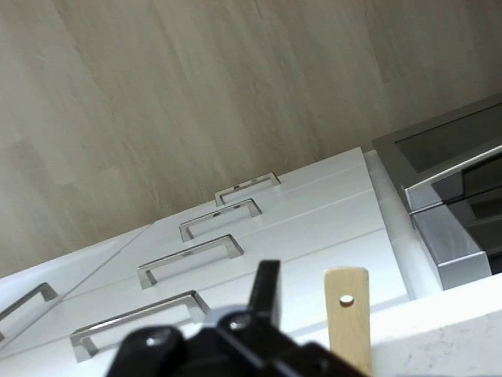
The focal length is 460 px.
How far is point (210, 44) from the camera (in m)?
1.137
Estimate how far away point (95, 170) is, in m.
1.244
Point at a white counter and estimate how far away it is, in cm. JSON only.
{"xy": [464, 349], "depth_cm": 27.5}
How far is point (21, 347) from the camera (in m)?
0.587
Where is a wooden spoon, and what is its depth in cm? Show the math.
Location: (348, 322)
Endpoints: (327, 324), (369, 322)
Apparent span = √((369 - 327)² + (324 - 322)²) = 42 px
True span ≈ 2.4 cm
Distance from the camera = focal length × true span / apparent span = 460 × 2.4 / 42 = 26.3 cm
